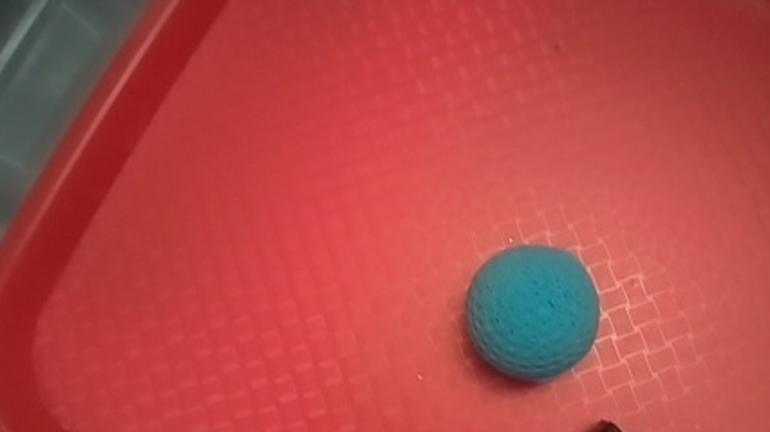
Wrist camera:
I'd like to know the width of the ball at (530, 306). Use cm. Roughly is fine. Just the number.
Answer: 4
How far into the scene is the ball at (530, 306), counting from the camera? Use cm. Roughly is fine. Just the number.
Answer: 17
